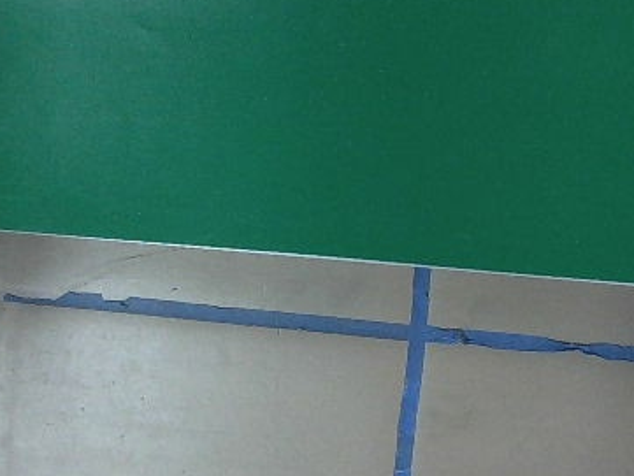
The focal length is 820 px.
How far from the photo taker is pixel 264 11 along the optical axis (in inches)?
16.00

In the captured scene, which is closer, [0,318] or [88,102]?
[88,102]

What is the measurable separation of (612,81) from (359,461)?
0.262 meters

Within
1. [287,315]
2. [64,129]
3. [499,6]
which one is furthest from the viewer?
[287,315]

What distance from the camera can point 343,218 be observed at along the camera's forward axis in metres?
0.411

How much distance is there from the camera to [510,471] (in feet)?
1.586

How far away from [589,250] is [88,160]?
0.255 metres

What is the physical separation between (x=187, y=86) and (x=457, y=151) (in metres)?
0.139

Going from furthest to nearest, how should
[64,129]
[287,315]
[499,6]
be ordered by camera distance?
[287,315] > [64,129] > [499,6]

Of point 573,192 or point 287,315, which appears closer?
point 573,192

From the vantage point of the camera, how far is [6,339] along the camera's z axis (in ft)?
1.669

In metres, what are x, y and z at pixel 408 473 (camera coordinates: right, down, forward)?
(0.055, 0.142, 0.490)

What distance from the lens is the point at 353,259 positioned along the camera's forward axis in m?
0.412

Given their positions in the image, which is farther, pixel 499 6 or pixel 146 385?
pixel 146 385

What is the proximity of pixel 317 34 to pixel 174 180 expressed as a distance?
0.335 ft

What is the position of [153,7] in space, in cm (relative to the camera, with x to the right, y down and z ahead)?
(-8.1, -11.4, 41.2)

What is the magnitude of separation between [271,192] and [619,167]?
0.567ft

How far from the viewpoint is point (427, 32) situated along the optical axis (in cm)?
39.9

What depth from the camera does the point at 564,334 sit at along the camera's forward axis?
0.474 metres

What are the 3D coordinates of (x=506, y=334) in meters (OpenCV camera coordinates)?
(0.112, 0.057, 0.477)

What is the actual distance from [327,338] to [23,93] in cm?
21.3

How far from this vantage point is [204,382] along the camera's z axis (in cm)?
49.8

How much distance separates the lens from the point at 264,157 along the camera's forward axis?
412 millimetres
